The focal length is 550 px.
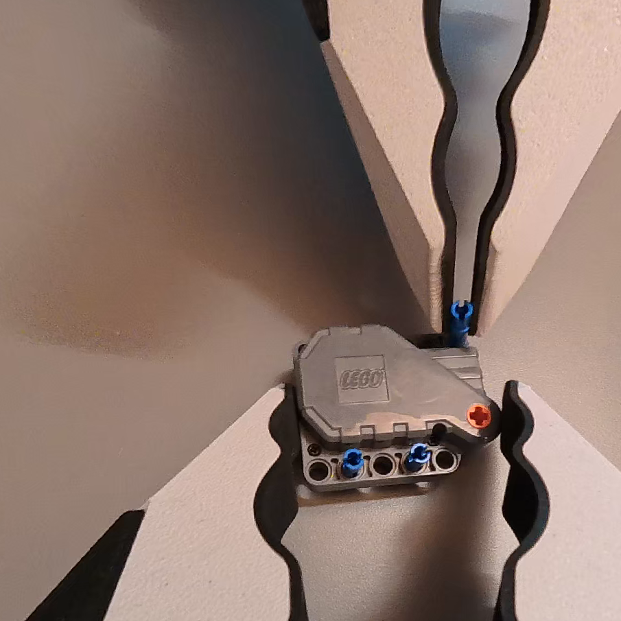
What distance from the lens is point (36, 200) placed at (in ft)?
0.623

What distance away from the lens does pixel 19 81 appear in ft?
0.699

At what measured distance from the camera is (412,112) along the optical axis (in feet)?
0.390

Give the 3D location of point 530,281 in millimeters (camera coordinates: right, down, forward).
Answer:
(72, -8, 177)

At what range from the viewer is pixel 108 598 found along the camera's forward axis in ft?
0.242

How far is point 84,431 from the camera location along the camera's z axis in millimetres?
153

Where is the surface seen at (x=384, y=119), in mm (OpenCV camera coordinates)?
(16, -36, 121)

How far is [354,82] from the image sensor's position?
4.76 inches

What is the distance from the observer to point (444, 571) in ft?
0.430

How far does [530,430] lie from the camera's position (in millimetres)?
103

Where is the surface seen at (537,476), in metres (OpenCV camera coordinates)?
(0.040, 0.029, 0.089)

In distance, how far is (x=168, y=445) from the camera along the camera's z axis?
151mm
